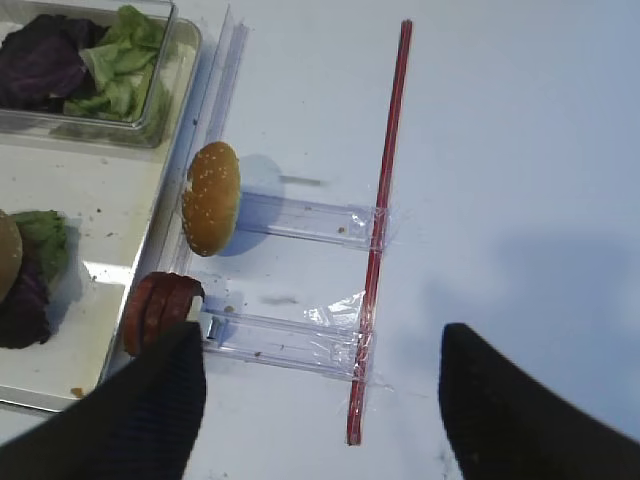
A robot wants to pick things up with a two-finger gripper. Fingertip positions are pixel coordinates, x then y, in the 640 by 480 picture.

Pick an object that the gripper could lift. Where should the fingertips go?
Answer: [[170, 202], [259, 199]]

